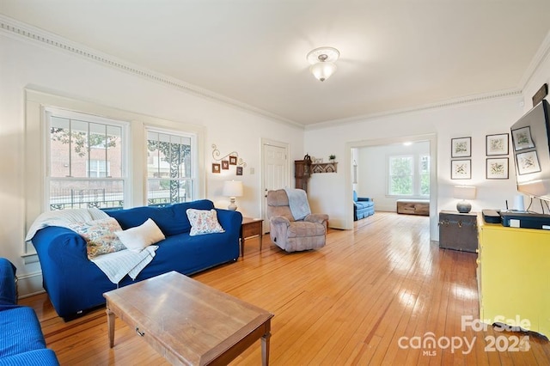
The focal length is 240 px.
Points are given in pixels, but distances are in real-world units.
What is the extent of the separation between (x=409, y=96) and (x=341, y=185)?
7.77 feet

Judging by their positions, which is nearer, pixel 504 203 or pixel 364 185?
pixel 504 203

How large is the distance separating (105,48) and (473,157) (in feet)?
18.6

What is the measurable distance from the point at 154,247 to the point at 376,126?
15.9 feet

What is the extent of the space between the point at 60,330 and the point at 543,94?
5282 millimetres

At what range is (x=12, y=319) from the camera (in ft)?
4.01

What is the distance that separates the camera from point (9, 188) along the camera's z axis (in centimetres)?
228

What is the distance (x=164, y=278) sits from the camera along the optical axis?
1.84 meters

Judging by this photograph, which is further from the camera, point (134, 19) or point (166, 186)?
point (166, 186)

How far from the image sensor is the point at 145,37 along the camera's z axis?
96.3 inches

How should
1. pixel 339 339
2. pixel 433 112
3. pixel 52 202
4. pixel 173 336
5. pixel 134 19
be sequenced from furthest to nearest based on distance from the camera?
pixel 433 112 > pixel 52 202 > pixel 134 19 > pixel 339 339 > pixel 173 336

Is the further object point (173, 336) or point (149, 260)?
point (149, 260)

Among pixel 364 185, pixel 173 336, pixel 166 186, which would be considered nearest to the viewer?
pixel 173 336

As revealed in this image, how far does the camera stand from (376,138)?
5.18 metres

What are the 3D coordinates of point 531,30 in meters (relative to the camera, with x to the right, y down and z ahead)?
(2.51, -1.49, 2.31)

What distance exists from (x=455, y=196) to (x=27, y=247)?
230 inches

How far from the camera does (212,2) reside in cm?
196

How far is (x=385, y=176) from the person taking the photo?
30.2 ft

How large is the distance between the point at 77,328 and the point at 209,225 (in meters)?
1.63

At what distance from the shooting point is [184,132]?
367 cm

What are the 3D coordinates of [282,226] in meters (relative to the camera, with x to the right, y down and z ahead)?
(0.12, 0.70, 3.81)

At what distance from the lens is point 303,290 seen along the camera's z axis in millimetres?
2525

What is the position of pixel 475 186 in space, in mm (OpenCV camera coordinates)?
(3463, 67, 4074)
